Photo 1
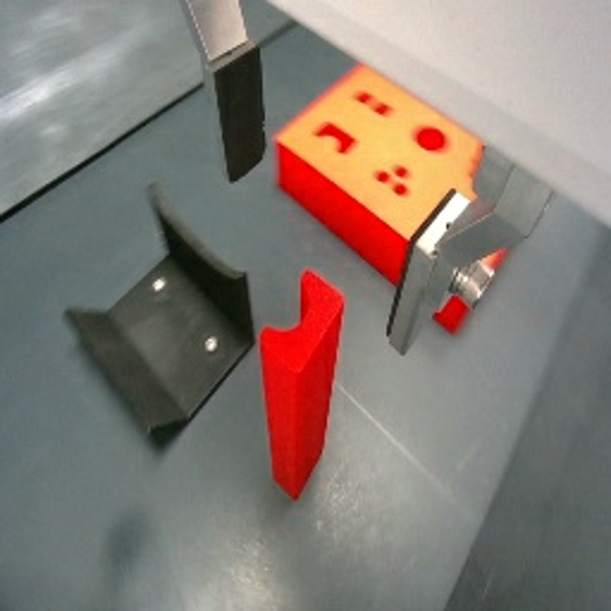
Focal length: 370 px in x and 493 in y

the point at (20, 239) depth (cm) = 39.3
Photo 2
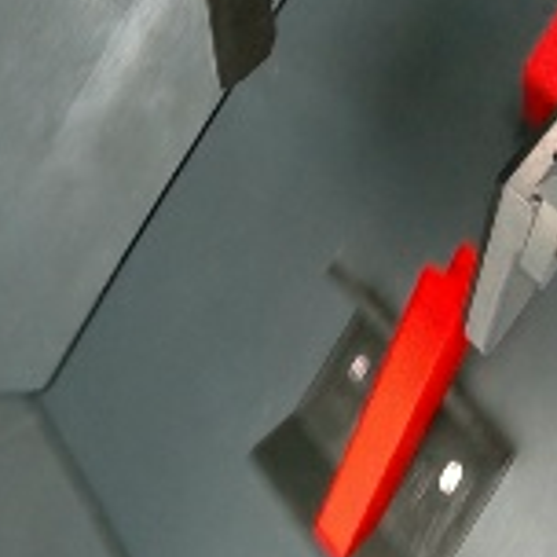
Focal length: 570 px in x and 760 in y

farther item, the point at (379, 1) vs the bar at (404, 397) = point at (379, 1)
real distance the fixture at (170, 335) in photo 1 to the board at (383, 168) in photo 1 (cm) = 23.7
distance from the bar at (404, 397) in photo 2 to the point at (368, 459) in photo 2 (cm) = 4.0
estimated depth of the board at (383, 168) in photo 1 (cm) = 37.1
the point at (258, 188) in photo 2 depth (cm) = 42.7
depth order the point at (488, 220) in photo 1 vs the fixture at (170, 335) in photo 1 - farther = fixture at (170, 335) in photo 1
